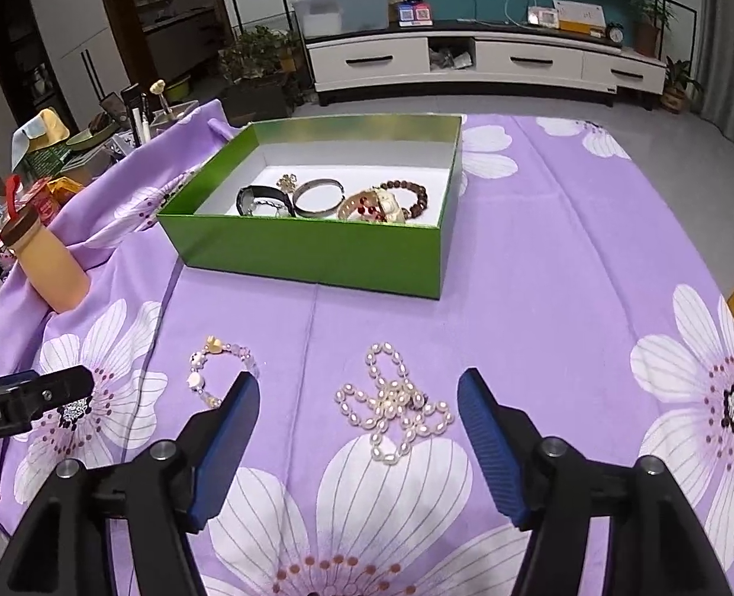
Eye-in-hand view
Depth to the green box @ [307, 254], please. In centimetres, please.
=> Looks like 29.0 cm.
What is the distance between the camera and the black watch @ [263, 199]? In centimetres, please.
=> Looks like 42.0 cm.
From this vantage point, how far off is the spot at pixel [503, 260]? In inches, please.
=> Approximately 12.2 in.
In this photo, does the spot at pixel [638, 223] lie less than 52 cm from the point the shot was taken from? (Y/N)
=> Y
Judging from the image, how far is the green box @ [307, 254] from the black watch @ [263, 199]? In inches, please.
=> They're about 6.8 in apart.
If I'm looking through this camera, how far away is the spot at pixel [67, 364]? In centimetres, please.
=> Somewhere near 29.3 cm.
